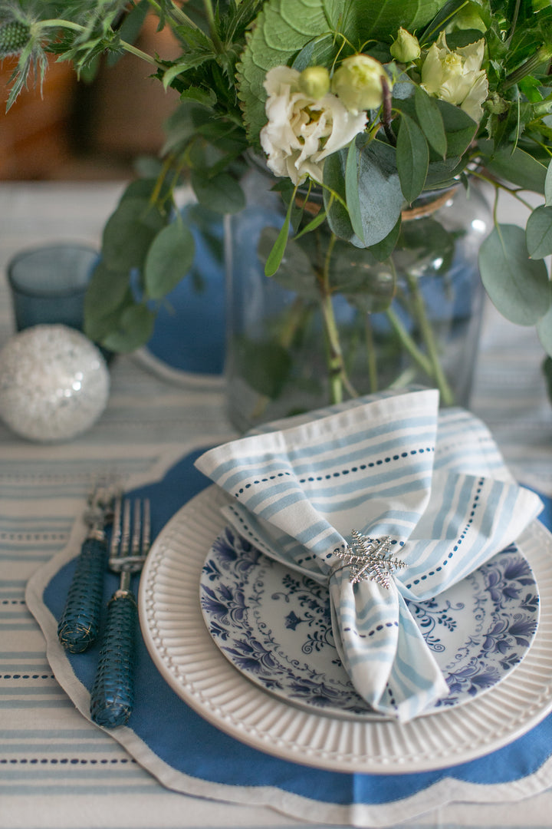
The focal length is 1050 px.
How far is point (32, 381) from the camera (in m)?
0.799
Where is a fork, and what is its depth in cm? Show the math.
Position in the image: (122, 619)
Edge pixels: (108, 726), (135, 499)
Span in the image = √((135 − 108)² + (726 − 499)²) = 229 px
Real span ≈ 14.1 cm
Distance = focal length × real span ÷ span in the image = 1050 × 14.1 ÷ 229 = 64.7 cm
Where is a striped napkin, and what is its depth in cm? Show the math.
Position in the image: (377, 506)
Edge pixels: (303, 422), (447, 693)
Span in the image = √((447 − 303)² + (693 − 422)²) = 307 px
Real span ≈ 19.4 cm
Distance = focal length × real span ÷ span in the image = 1050 × 19.4 ÷ 307 = 66.4 cm
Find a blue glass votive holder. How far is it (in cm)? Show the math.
Position in the image: (50, 284)
Edge pixels: (16, 327), (87, 246)
Span in the image = √((87 − 16)² + (327 − 246)²) = 108 px
Real span ≈ 9.3 cm
Distance = focal length × real span ÷ span in the image = 1050 × 9.3 ÷ 108 = 90.4 cm
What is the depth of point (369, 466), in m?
0.677
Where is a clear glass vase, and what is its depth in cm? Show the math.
Position in the image: (349, 305)
Edge pixels: (228, 335), (478, 278)
Span in the image = √((478 − 228)² + (335 − 278)²) = 256 px
Real span ≈ 20.5 cm
Distance = focal length × real span ÷ span in the image = 1050 × 20.5 ÷ 256 = 84.1 cm
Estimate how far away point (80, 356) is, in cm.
81.8
